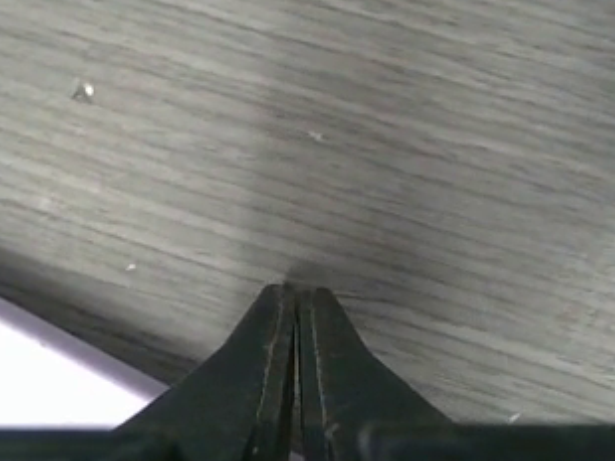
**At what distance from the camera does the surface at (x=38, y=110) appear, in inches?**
5.9

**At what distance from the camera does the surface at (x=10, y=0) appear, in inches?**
5.8

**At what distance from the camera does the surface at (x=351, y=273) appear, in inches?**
5.9

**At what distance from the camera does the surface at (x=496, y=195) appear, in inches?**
5.6

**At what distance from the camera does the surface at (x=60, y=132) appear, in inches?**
5.9

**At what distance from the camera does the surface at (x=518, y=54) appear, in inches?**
5.3

